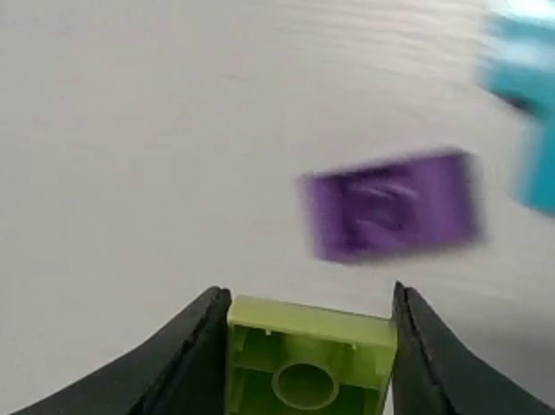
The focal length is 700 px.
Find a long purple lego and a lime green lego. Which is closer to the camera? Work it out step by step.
Long purple lego: at (406, 204), depth: about 24.5 cm
Lime green lego: at (309, 369), depth: about 14.0 cm
Depths: 14.0 < 24.5
Closer to the camera: lime green lego
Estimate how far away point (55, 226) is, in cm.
33.9
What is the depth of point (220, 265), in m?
0.302
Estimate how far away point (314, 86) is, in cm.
27.7
